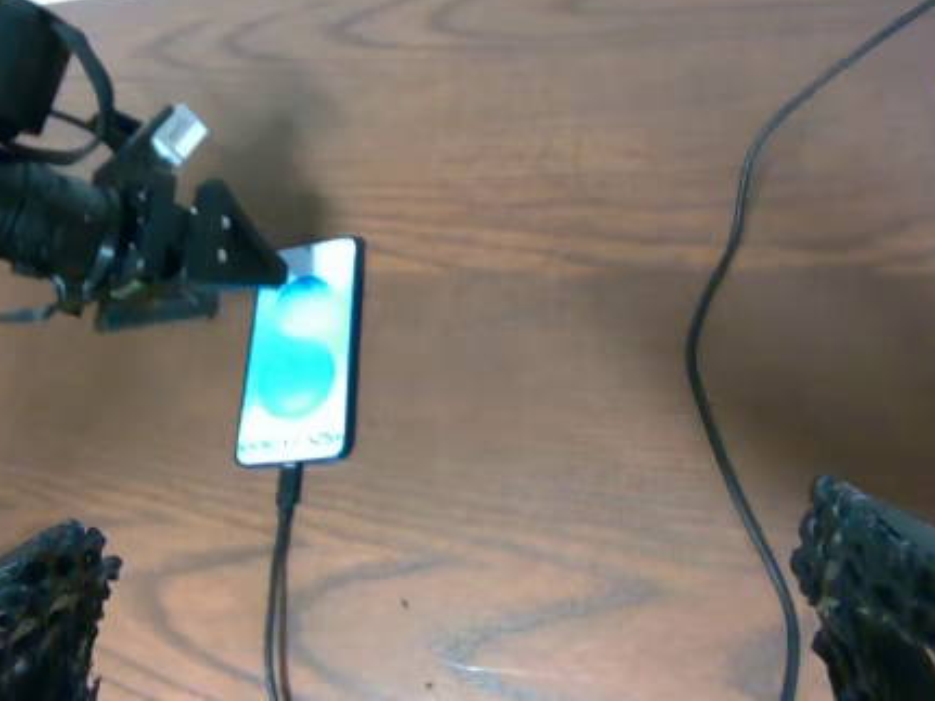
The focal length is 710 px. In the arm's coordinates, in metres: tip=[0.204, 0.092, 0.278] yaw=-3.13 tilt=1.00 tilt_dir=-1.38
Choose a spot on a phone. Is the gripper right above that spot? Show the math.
Phone: pixel (304, 346)
Spot straight below the gripper: (584, 685)
Offset right in the picture ~ -0.158 m
Offset up in the picture ~ 0.196 m
Picture right, in the arm's axes = (cos(yaw), sin(yaw)) = (cos(-3.13), sin(-3.13)) = (-1.000, -0.012)
Picture up, in the arm's axes = (-sin(yaw), cos(yaw)) = (0.012, -1.000)
Move = offset right * picture right + offset up * picture up = -0.158 * (-1.000, -0.012) + 0.196 * (0.012, -1.000) = (0.160, -0.194) m
Target = tip + move = (0.204, 0.092) + (0.160, -0.194) = (0.364, -0.102) m
Length of the move = sqrt(0.160**2 + (-0.194)**2) = 0.251 m
Lined up (within 0.02 m)? 0.251 >= 0.02, so no
